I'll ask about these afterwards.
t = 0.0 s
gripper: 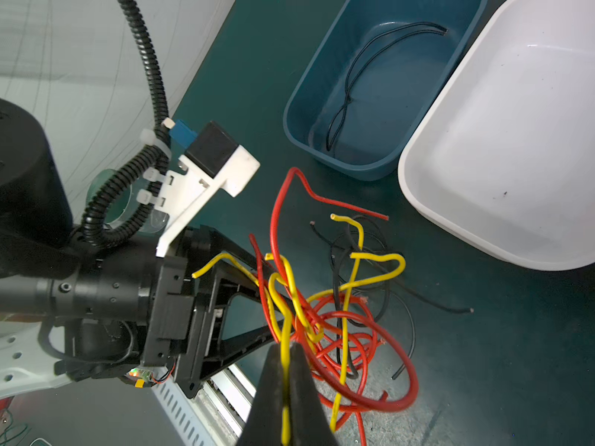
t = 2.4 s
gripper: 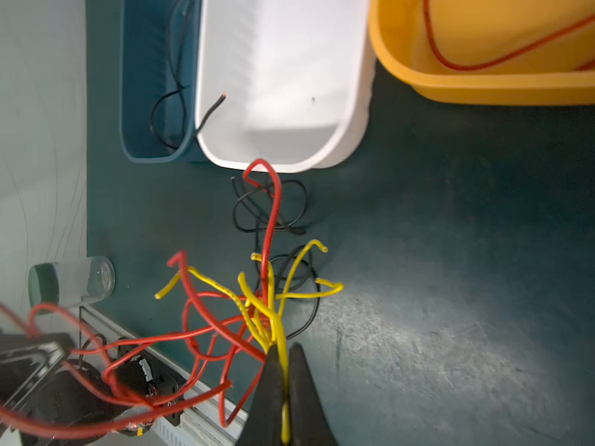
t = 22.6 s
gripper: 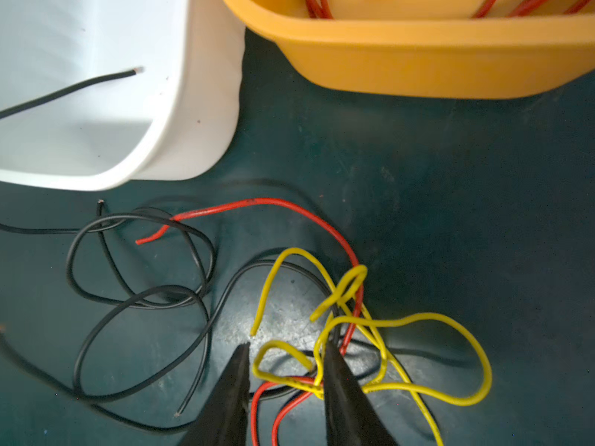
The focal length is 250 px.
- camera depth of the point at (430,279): 0.13 metres.
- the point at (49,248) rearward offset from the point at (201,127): 0.09 metres.
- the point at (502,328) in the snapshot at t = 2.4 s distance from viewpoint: 0.18 metres.
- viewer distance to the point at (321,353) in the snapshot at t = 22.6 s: 0.14 metres.
